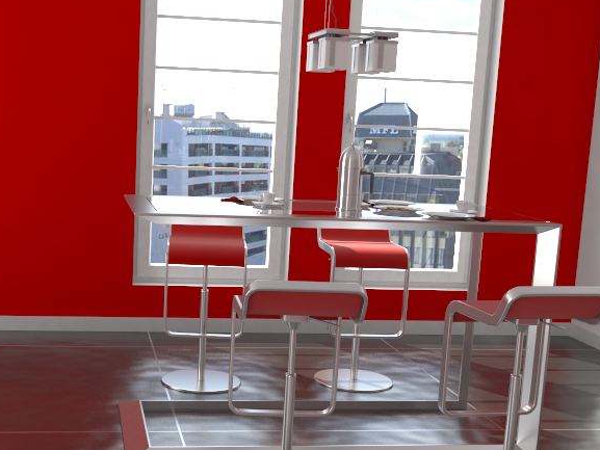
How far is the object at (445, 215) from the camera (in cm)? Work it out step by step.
Endpoints: (422, 214), (476, 214)
Actual size ≈ 21.8 cm
Size in pixels = 476 - 422 = 54 px
Focal length ≈ 920 px
Distance = focal length · actual size / size in pixels = 920 · 21.8 / 54 = 371.4 cm
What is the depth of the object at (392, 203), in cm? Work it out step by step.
Endpoints: (369, 203), (415, 203)
Actual size ≈ 20.7 cm
Size in pixels = 415 - 369 = 46 px
Distance = focal length · actual size / size in pixels = 920 · 20.7 / 46 = 414.0 cm
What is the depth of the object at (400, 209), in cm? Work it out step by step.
Endpoints: (373, 207), (422, 209)
Actual size ≈ 21.0 cm
Size in pixels = √((422 - 373)² + (209 - 207)²) = 49 px
Distance = focal length · actual size / size in pixels = 920 · 21.0 / 49 = 394.3 cm
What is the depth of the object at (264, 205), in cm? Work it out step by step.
Endpoints: (252, 203), (283, 204)
Actual size ≈ 13.3 cm
Size in pixels = √((283 - 252)² + (204 - 203)²) = 31 px
Distance = focal length · actual size / size in pixels = 920 · 13.3 / 31 = 394.7 cm
